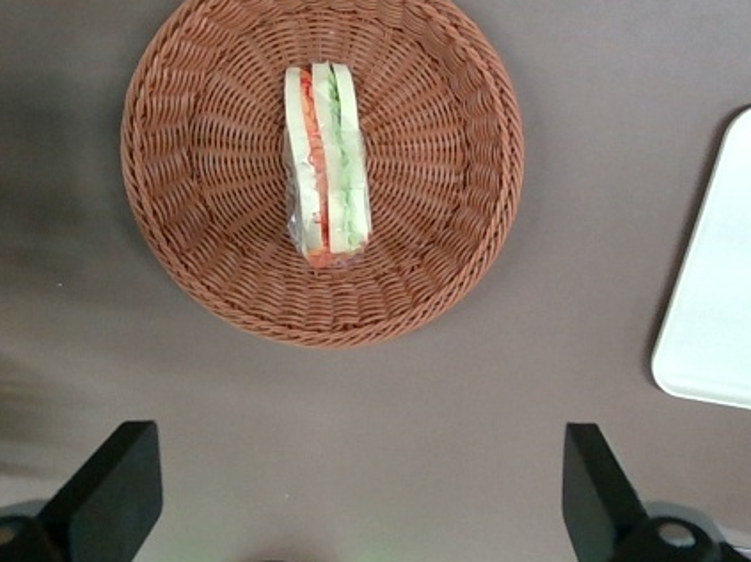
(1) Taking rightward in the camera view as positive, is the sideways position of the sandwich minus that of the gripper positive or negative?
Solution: negative
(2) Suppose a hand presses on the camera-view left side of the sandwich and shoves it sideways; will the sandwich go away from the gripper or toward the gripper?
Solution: toward the gripper
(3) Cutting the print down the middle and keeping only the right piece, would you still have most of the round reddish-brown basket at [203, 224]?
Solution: no
